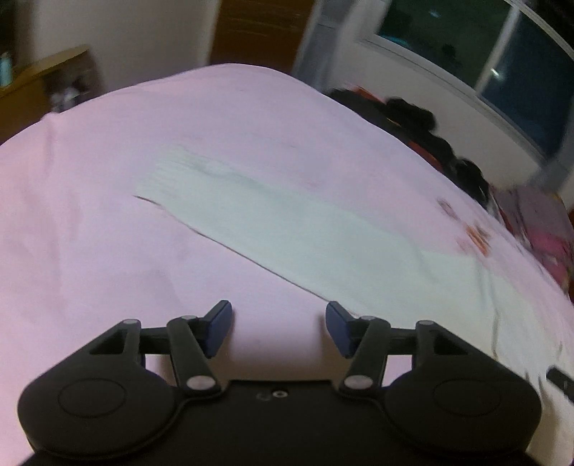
Input: depth from camera for the spot at pixel <102, 86>
Output: 1.26 m.
Input: depth from camera for the spot at pixel <347, 241>
Output: 0.23 m.
Input: depth from camera for the spot at pixel <449, 132>
Output: 1.42 m.
Input: depth from camera for the spot at pixel <363, 33>
Output: 1.28 m.
Input: depth from camera for the spot at pixel <184, 242>
Output: 0.18 m.
